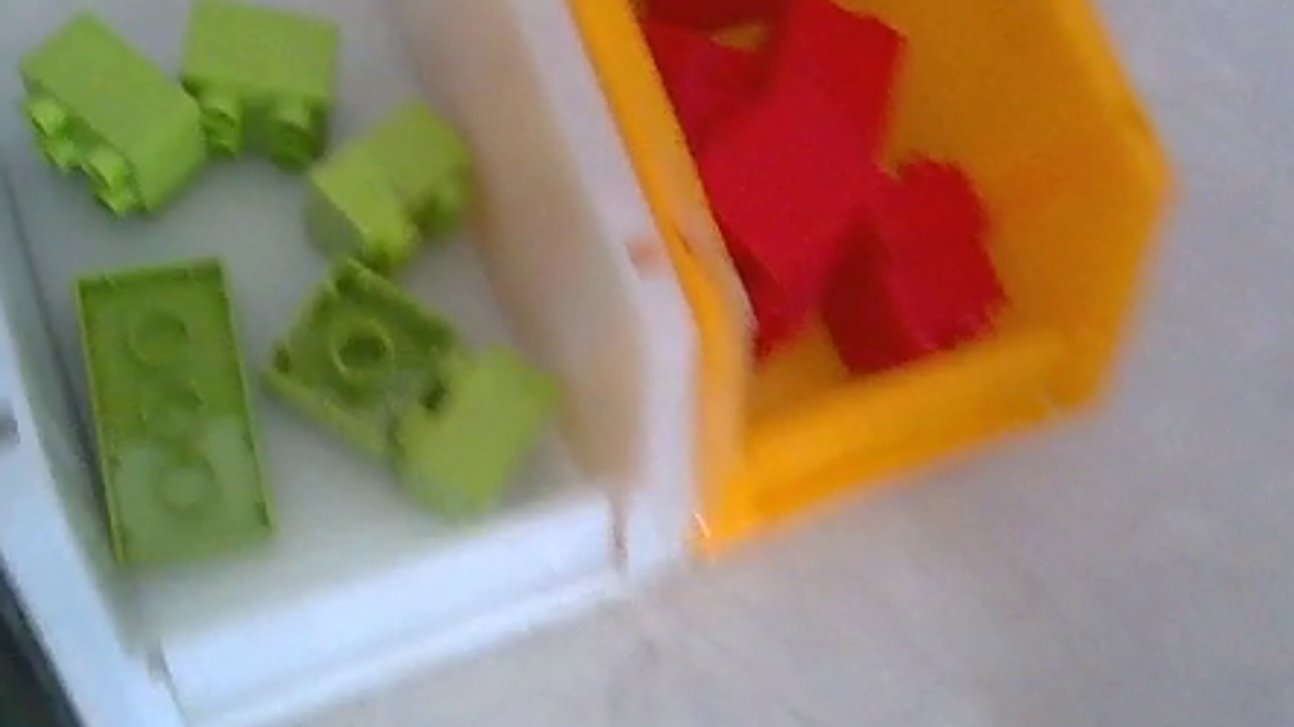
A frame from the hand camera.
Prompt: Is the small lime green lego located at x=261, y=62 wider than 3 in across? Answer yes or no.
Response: No

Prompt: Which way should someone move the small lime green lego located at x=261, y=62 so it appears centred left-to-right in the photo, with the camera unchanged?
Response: right

